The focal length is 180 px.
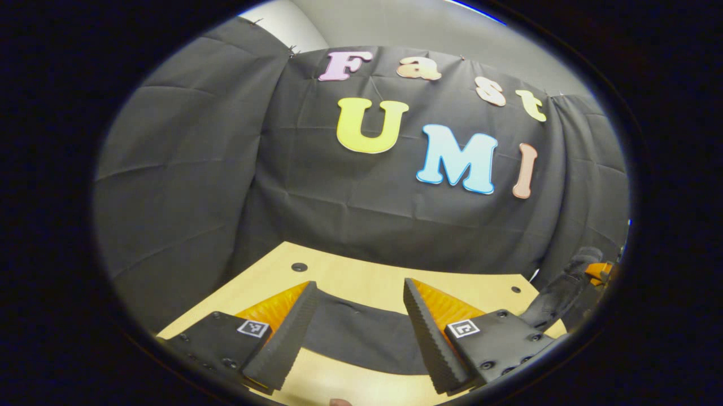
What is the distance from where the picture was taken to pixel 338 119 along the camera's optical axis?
918 millimetres

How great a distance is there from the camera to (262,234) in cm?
122.2

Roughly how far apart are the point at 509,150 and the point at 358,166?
846 millimetres

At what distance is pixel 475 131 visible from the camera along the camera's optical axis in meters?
0.720

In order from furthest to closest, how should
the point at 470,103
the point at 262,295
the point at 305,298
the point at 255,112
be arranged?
1. the point at 255,112
2. the point at 470,103
3. the point at 262,295
4. the point at 305,298

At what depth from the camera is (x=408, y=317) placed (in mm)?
438

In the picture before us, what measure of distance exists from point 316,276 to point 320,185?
58.0 cm

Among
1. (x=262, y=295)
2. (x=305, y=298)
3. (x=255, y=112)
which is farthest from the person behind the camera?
(x=255, y=112)

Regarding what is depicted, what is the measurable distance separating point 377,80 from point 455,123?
53.0 cm

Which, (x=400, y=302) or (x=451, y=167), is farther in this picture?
(x=451, y=167)

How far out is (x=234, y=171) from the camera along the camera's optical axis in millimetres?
968

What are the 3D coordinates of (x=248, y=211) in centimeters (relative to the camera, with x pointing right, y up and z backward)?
(-87.2, -5.2, -121.4)

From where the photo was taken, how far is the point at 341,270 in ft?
2.260

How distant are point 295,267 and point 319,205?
1.522 feet

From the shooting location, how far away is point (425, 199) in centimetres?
84.2

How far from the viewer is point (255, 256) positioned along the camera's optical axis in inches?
50.80

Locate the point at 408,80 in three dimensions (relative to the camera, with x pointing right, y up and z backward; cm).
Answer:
(27.4, 82.1, -77.4)

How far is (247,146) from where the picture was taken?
3.356ft

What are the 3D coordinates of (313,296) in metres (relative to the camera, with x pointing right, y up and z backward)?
(-0.039, -0.086, -0.129)

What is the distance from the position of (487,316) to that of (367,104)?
1.066 m

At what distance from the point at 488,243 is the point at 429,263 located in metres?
0.358

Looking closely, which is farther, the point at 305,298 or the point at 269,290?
the point at 269,290
